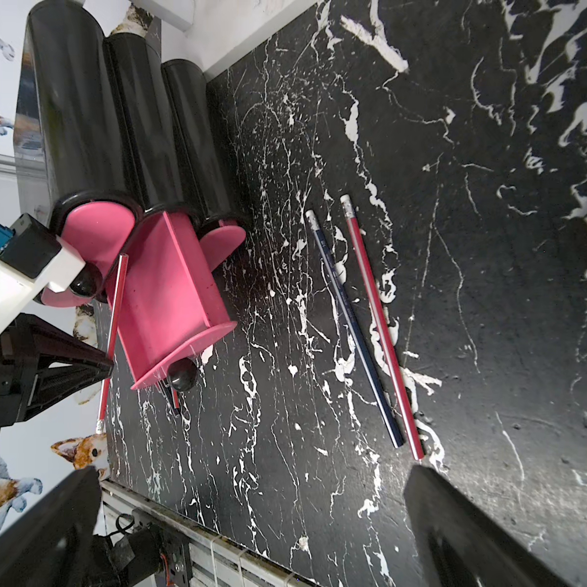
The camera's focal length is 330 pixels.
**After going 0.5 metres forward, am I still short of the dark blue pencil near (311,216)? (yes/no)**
no

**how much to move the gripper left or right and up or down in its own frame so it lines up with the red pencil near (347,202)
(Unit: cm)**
right 7.2 centimetres; up 3.4 centimetres

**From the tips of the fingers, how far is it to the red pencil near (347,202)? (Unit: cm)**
around 21.8 centimetres

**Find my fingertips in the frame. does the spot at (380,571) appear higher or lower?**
lower

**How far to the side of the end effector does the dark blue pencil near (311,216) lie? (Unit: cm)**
right 4.8 centimetres

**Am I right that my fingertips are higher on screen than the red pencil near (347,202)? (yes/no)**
no

